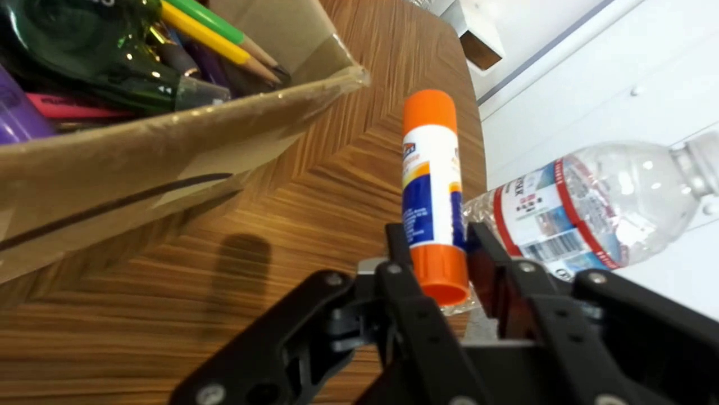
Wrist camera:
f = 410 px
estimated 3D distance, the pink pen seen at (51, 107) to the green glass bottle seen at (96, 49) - 24 mm
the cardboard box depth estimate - 103 mm
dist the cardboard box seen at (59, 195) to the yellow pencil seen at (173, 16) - 89 mm
